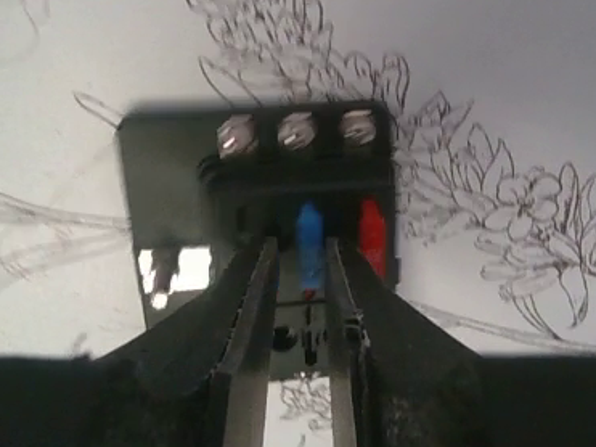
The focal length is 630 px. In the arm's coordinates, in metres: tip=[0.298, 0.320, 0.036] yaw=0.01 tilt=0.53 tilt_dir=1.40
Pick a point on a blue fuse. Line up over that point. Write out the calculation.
Blue fuse: at (310, 221)
Going straight down, the gripper lands at: (283, 231)
Gap right in the image: about 0.006 m
Gap up in the image: about 0.003 m
Image right, in the arm's axes = (cos(yaw), sin(yaw)) = (cos(0.01), sin(0.01)) = (1.000, 0.010)
Image up, in the arm's axes = (-sin(yaw), cos(yaw)) = (-0.010, 1.000)
Move = gap right * image right + gap up * image up = 0.006 * (1.000, 0.010) + 0.003 * (-0.010, 1.000) = (0.006, 0.003) m
Target = tip + move = (0.298, 0.320) + (0.006, 0.003) = (0.304, 0.323) m
Distance to move = sqrt(0.006^2 + 0.003^2) = 0.007 m
Lined up before the move (within 0.02 m)? 0.007 < 0.02, so yes
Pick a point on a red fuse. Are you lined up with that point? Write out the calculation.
Red fuse: at (371, 224)
Going straight down, the gripper lands at: (283, 231)
Gap right in the image: about 0.021 m
Gap up in the image: about 0.003 m
Image right, in the arm's axes = (cos(yaw), sin(yaw)) = (cos(0.01), sin(0.01)) = (1.000, 0.010)
Image up, in the arm's axes = (-sin(yaw), cos(yaw)) = (-0.010, 1.000)
Move = gap right * image right + gap up * image up = 0.021 * (1.000, 0.010) + 0.003 * (-0.010, 1.000) = (0.021, 0.003) m
Target = tip + move = (0.298, 0.320) + (0.021, 0.003) = (0.319, 0.323) m
Distance to move = sqrt(0.021^2 + 0.003^2) = 0.021 m
Lined up (within 0.02 m)? 0.021 >= 0.02, so no
